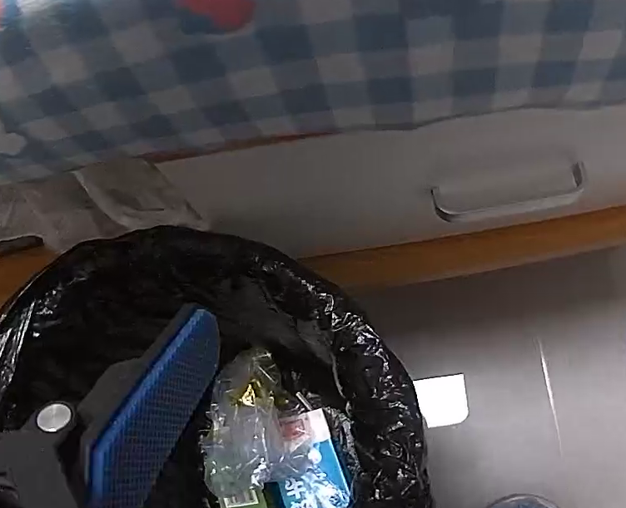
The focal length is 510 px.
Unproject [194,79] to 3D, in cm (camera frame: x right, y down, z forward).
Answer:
(-4.1, -5.5, 15.9)

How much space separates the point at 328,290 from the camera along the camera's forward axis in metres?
0.283

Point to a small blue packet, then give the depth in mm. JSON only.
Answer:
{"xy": [308, 484], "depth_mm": 443}

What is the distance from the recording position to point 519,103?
0.174 meters

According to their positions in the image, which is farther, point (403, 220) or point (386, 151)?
point (403, 220)

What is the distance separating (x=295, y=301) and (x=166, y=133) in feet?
0.446

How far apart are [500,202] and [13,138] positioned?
27.5cm

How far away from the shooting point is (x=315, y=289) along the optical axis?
0.284 metres

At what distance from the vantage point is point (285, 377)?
20.61 inches

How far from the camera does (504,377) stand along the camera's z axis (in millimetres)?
490

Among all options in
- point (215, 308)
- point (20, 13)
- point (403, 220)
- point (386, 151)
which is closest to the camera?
point (20, 13)

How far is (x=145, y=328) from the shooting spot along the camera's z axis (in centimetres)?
38.0

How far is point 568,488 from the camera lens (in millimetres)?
432

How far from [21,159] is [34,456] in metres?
0.171

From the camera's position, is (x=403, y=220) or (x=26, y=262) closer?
(x=403, y=220)

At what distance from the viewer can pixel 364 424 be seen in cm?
26.4

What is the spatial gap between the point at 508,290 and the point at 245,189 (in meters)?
0.340

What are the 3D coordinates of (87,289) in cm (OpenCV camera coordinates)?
(-15.4, 2.9, 32.6)
